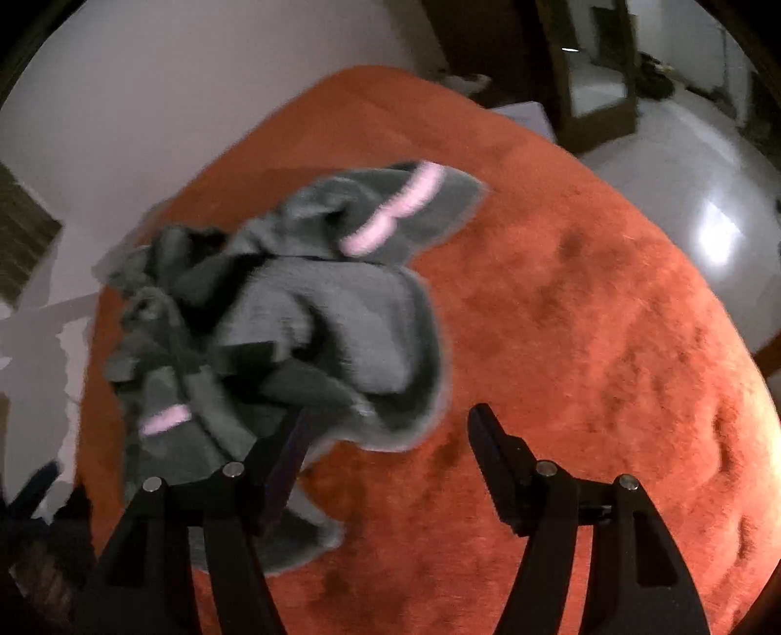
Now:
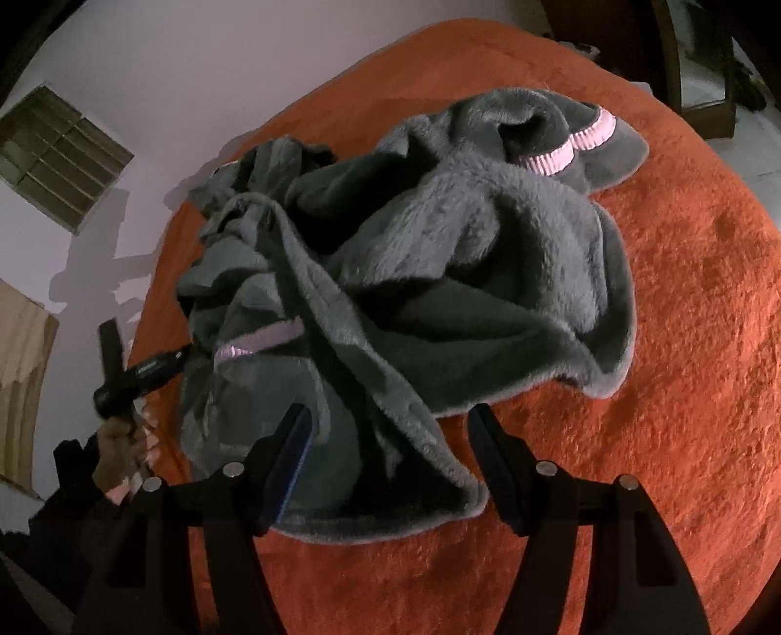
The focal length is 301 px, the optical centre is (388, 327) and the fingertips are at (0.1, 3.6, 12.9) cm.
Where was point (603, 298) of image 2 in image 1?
[414, 357]
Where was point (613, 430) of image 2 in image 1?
[440, 471]
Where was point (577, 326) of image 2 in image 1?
[385, 388]
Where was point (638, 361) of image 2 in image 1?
[456, 406]
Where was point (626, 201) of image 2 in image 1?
[458, 251]
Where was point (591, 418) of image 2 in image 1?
[418, 463]
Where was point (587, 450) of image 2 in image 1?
[417, 491]
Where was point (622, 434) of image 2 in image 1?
[448, 474]
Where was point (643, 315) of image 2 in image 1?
[462, 363]
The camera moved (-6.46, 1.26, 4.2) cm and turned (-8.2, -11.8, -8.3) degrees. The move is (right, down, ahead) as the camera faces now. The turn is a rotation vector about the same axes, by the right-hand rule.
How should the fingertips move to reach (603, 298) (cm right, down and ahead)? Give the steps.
In image 1: (414, 357)
Lens distortion: too large to triangulate
Depth by eye ≈ 13.6 cm
Right of the camera ≈ 12.0 cm
Down from the camera ≈ -1.7 cm
From the fingertips = (right, down, depth) - fingertips = (12.0, -1.7, 13.6) - (0.1, 3.6, 12.9) = (11.9, -5.3, 0.7) cm
Is that point where the fingertips would close? no
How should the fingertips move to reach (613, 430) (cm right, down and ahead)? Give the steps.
In image 1: (440, 471)
Lens distortion: too large to triangulate
Depth by eye ≈ 11.5 cm
Right of the camera ≈ 11.5 cm
Down from the camera ≈ 5.2 cm
From the fingertips = (right, down, depth) - fingertips = (11.5, 5.2, 11.5) - (0.1, 3.6, 12.9) = (11.4, 1.6, -1.4) cm
Is that point where the fingertips would close? no
